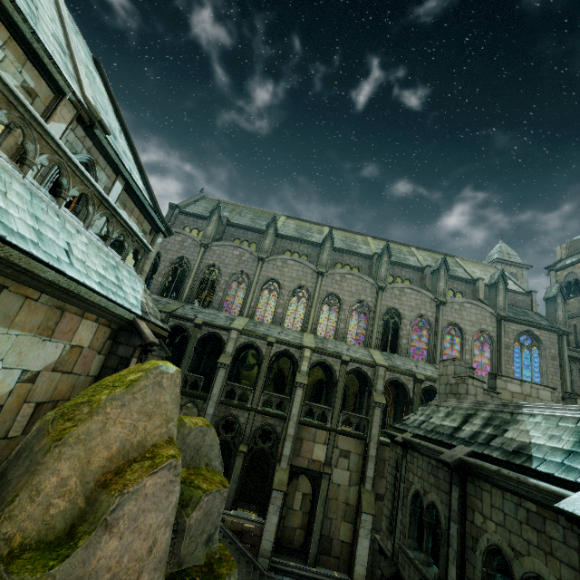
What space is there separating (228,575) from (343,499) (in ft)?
57.5

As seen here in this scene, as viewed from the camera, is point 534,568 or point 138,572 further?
point 534,568

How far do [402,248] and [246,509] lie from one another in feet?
108

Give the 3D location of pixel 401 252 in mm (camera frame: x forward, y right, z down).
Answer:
(37188, 14352, -4823)

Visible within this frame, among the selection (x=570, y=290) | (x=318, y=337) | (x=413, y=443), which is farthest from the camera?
(x=570, y=290)

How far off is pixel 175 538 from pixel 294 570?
18058 mm

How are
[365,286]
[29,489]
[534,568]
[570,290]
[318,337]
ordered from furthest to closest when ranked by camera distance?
[570,290] → [365,286] → [318,337] → [534,568] → [29,489]

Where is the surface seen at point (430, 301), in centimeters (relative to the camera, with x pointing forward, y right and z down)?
(2861, 1390, 112)

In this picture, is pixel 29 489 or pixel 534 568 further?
pixel 534 568

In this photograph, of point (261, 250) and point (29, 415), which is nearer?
point (29, 415)

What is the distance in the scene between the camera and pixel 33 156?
562 centimetres

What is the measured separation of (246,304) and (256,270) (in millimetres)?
3463

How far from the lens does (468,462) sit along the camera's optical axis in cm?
778

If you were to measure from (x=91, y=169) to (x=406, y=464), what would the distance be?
627 inches

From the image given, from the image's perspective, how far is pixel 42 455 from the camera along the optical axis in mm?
4363

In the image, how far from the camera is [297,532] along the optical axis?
760 inches

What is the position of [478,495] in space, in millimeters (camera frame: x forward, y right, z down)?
(7508, 4868, 5314)

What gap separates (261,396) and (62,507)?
721 inches

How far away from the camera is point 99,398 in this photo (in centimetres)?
535

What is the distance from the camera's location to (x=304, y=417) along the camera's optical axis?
83.3 feet

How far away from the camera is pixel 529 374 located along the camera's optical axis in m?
30.6

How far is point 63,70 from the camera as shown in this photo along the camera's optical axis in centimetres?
833

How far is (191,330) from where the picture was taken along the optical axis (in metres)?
23.5
